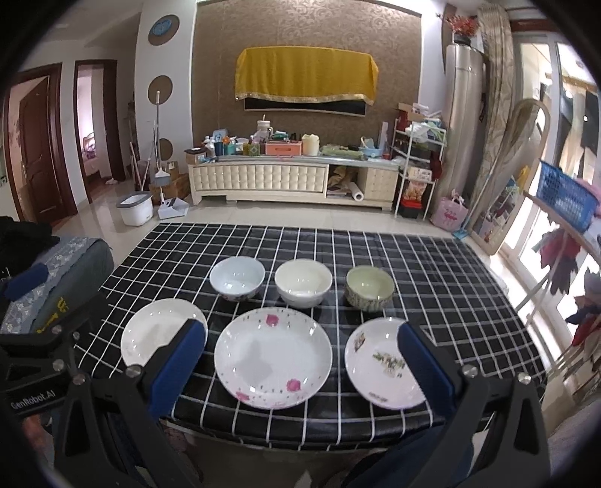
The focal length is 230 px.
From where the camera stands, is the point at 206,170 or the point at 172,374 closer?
the point at 172,374
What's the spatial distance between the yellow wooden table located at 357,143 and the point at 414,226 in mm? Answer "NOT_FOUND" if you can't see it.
NOT_FOUND
